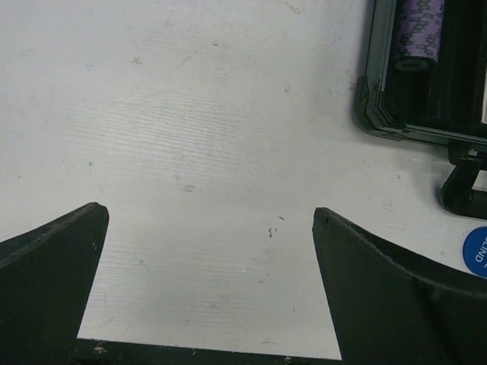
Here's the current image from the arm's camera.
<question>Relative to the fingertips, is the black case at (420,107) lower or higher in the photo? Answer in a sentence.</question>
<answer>The black case at (420,107) is higher in the photo.</answer>
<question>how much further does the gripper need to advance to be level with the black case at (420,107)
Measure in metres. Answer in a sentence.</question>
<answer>That'd be 0.163 m.</answer>
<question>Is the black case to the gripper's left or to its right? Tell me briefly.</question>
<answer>My answer: right.</answer>
